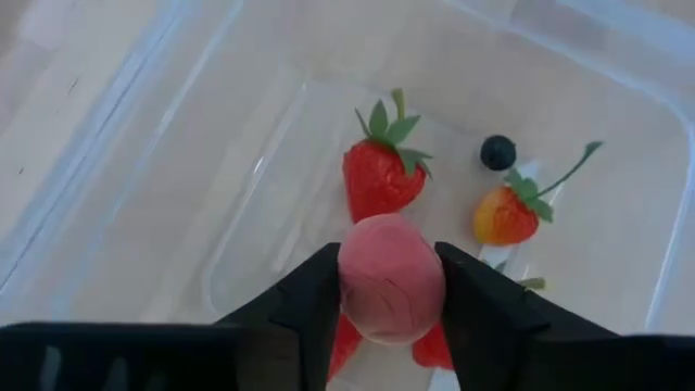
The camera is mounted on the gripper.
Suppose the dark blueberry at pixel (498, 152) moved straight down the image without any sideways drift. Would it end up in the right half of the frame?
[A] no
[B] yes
[B]
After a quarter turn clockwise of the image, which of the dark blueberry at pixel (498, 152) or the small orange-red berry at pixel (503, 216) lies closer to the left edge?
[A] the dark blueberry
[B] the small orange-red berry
[B]
